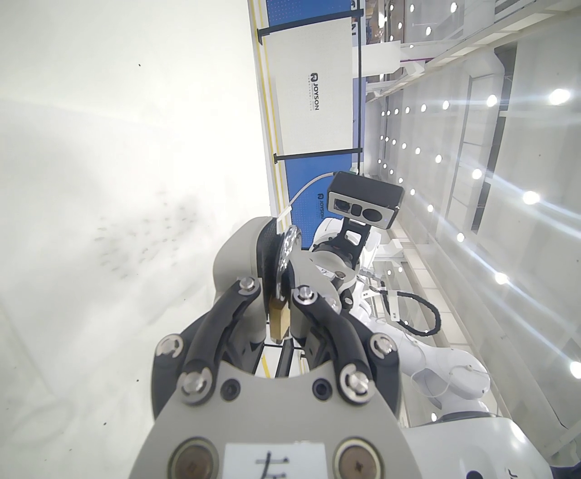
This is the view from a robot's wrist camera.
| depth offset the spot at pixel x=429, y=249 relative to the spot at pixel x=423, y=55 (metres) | 1.5 |
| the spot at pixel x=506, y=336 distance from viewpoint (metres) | 3.6 |
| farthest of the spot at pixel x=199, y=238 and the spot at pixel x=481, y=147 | spot at pixel x=481, y=147 |
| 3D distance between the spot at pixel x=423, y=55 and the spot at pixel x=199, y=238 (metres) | 6.0 |
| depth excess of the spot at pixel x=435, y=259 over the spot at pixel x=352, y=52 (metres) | 3.2 |
